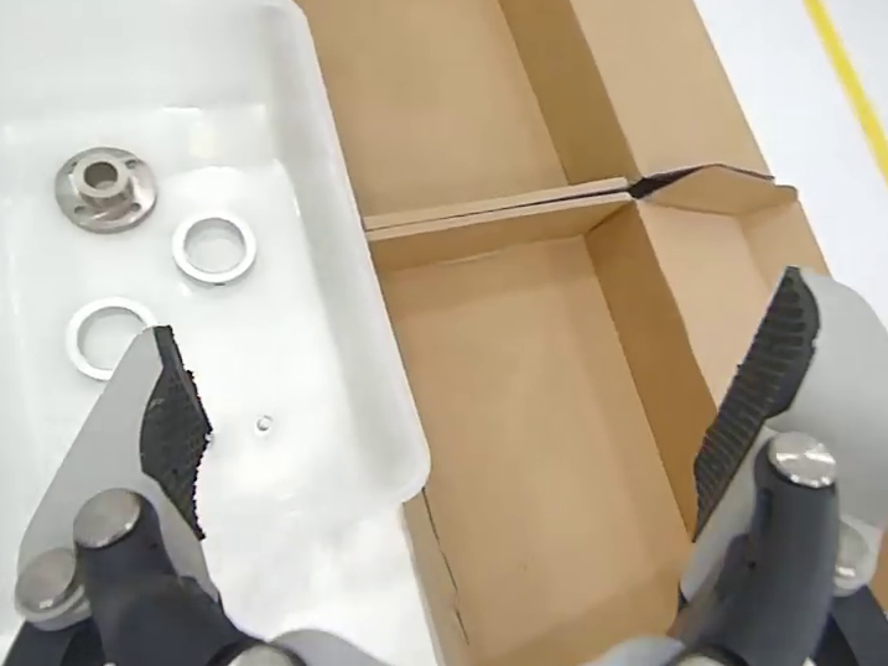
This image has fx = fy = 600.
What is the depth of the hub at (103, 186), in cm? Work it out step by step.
Real span ~ 5.2 cm
Endpoints: (86, 151), (126, 231)
Span in pixels = sqrt((126 - 86)**2 + (231 - 151)**2) = 89 px
Depth = focal length * real span / span in pixels = 600 * 5.2 / 89 = 35.1 cm
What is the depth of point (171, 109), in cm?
40.5
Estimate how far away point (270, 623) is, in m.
0.34
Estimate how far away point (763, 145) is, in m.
1.68
